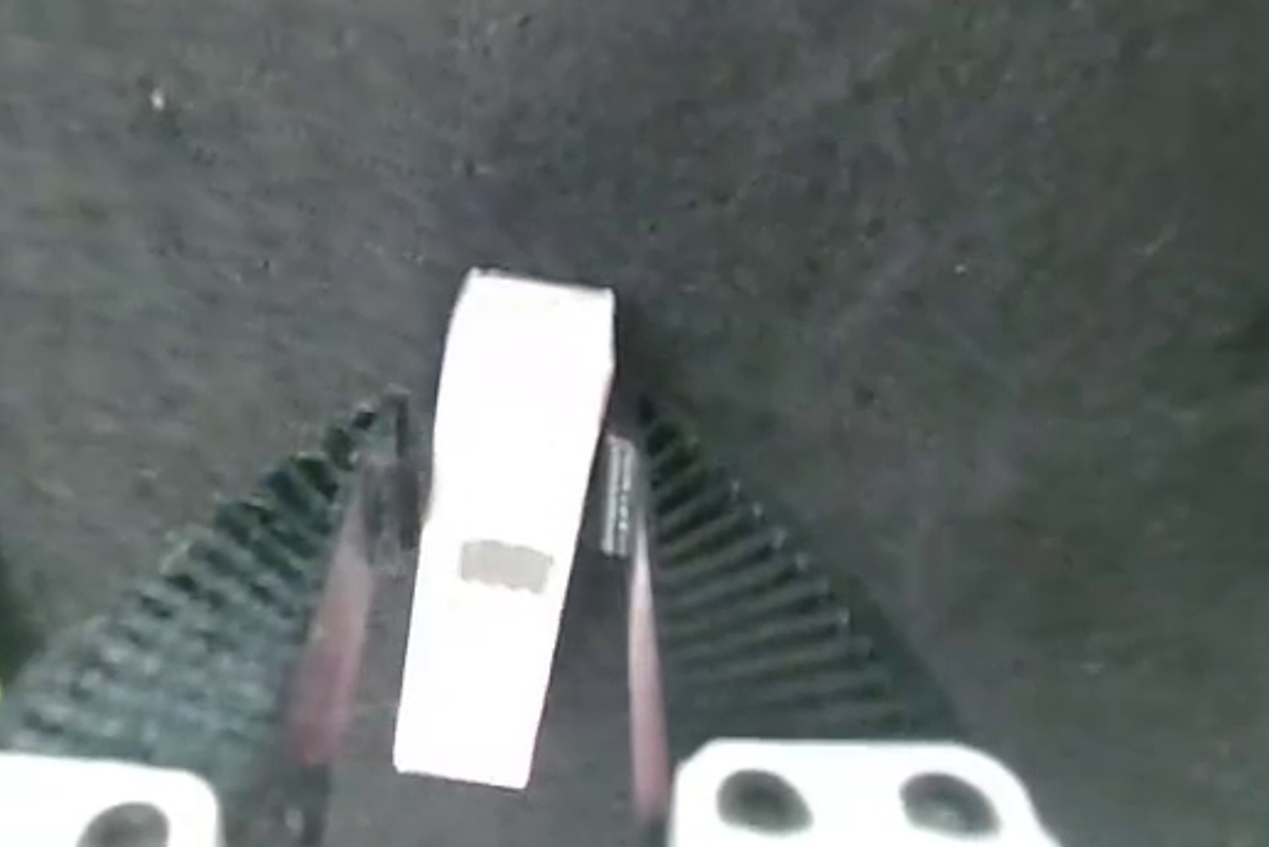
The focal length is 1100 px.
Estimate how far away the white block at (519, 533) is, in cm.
12.3
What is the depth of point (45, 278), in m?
0.125
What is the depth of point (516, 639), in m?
0.130
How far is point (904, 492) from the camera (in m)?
0.130
